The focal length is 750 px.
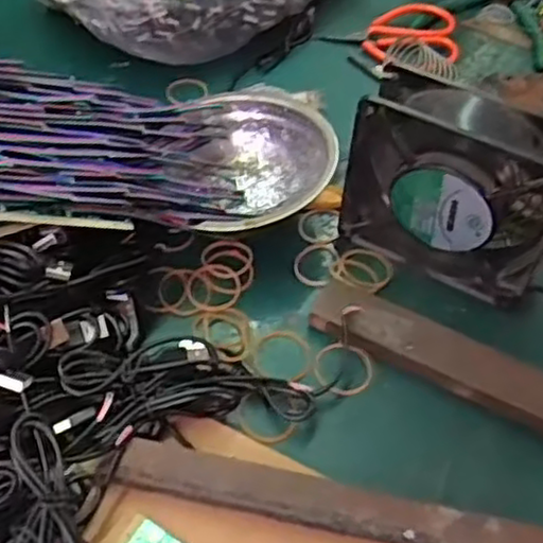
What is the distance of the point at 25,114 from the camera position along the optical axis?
42.8cm

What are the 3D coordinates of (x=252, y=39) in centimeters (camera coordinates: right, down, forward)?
(-1.6, -19.3, 60.8)

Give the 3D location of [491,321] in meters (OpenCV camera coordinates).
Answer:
(0.135, 0.030, 0.461)

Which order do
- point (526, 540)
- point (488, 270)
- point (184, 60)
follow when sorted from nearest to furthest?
point (526, 540), point (488, 270), point (184, 60)

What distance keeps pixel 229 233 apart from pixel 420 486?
0.557 feet

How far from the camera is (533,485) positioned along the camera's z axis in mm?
395

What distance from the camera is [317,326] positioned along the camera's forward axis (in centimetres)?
43.7

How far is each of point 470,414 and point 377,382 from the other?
52 mm

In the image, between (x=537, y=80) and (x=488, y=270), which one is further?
(x=537, y=80)

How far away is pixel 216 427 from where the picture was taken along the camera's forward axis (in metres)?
0.394

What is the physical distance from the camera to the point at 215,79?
588mm

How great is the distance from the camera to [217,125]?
508 mm

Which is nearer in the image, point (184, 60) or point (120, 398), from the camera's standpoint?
point (120, 398)

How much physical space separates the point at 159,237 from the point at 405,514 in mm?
222

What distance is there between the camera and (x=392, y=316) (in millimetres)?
436

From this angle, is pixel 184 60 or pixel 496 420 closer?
pixel 496 420

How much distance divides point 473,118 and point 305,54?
236 millimetres

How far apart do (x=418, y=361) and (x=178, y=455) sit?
14.0cm

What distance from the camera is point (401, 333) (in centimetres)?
42.8

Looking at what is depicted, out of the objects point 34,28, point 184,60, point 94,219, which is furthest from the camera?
point 34,28

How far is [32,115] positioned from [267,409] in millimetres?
215

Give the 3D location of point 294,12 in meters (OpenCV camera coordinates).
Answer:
(0.019, -0.222, 0.622)

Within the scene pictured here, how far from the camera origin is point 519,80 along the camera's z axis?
57.4 centimetres
